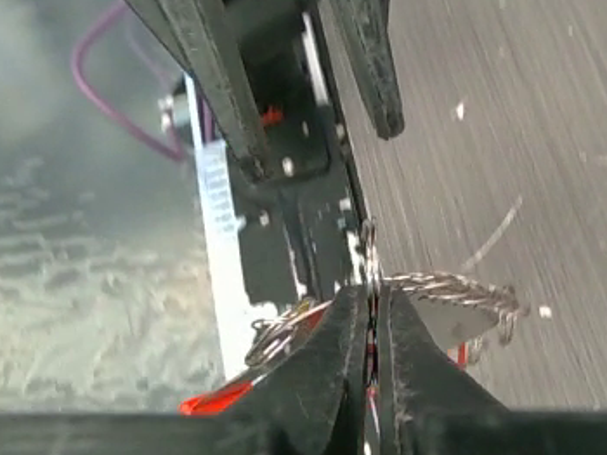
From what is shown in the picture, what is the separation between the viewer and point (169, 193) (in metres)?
0.61

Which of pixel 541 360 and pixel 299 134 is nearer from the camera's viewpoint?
pixel 541 360

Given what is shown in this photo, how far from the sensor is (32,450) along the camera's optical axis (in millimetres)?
35

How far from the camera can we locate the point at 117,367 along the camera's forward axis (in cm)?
56.7

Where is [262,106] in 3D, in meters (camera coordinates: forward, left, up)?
(0.600, 0.034, 0.105)

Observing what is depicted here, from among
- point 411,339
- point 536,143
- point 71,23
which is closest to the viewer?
point 411,339

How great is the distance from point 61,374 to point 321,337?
51.5 centimetres

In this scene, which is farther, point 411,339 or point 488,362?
point 488,362

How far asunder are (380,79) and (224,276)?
0.45m

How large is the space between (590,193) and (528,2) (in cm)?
19.7

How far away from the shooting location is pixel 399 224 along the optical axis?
555 mm

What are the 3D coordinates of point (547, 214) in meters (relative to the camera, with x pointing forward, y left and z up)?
(0.528, -0.195, 0.010)

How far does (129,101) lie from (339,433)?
2.065 ft

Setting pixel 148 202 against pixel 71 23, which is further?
pixel 71 23

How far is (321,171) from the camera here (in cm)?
58.5

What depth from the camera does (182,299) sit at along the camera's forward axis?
0.57 metres

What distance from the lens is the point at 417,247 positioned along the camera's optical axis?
54.4 centimetres

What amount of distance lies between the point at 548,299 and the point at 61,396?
39.2 cm

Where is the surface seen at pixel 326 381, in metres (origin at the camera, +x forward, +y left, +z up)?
(0.091, -0.003, -0.020)

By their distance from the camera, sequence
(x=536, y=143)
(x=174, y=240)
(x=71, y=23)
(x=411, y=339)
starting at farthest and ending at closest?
1. (x=71, y=23)
2. (x=174, y=240)
3. (x=536, y=143)
4. (x=411, y=339)

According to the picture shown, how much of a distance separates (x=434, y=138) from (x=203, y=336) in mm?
252

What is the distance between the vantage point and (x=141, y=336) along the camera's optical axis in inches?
22.49

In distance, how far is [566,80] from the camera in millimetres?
566
